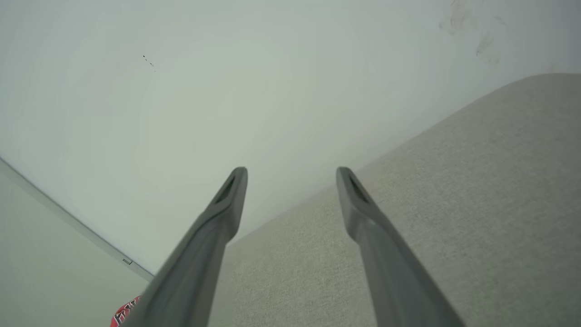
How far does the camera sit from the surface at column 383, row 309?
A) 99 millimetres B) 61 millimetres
B

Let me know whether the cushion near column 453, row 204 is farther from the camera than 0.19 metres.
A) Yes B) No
A

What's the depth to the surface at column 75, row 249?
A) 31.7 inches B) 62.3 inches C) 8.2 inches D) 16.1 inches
A

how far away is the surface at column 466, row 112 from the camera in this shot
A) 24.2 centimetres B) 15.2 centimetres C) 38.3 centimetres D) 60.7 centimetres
C

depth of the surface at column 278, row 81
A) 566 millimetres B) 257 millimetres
A

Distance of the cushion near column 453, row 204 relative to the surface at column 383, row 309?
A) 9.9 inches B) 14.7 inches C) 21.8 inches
A

